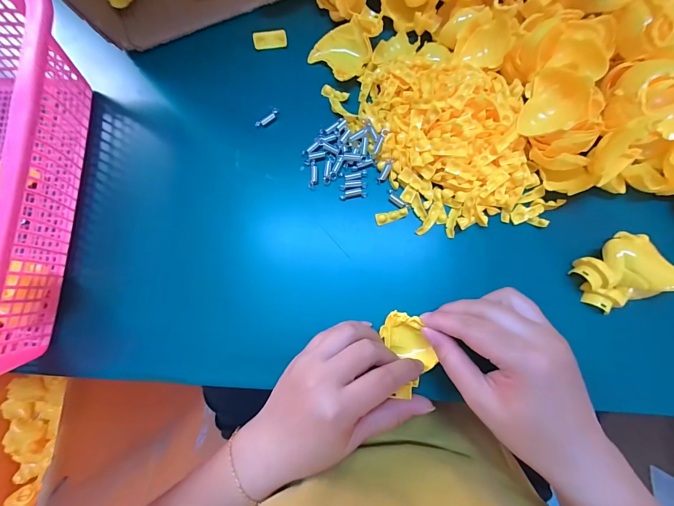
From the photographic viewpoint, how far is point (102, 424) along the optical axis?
1.275ft

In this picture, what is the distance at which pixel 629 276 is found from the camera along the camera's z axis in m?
0.24

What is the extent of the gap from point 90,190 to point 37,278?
0.332 feet

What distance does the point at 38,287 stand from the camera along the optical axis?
25.5cm

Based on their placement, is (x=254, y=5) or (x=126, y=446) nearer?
(x=254, y=5)

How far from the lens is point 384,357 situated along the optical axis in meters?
0.23

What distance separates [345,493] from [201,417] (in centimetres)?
51.8

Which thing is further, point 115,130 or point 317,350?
point 115,130

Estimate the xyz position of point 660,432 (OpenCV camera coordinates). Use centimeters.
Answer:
(63.6, 35.2, 59.2)

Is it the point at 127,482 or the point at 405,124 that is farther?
the point at 127,482

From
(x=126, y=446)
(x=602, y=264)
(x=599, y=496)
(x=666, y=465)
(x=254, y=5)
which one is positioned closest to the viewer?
(x=599, y=496)

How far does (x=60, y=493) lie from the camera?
0.34m

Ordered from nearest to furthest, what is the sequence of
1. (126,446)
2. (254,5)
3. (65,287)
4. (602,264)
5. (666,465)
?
(602,264), (65,287), (254,5), (126,446), (666,465)

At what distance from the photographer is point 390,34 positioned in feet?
1.01

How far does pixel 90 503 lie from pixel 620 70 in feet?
2.42

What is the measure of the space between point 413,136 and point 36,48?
0.30 m

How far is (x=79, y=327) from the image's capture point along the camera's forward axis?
0.30 m

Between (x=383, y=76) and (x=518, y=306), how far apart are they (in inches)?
9.15

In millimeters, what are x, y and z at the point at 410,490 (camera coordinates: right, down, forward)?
(53, 169, 215)

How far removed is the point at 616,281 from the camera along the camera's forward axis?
24.6cm

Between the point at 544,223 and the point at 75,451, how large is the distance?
22.08 inches

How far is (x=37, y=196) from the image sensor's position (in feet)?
0.80

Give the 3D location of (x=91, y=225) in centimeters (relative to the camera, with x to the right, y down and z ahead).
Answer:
(-25.0, -2.8, 30.8)
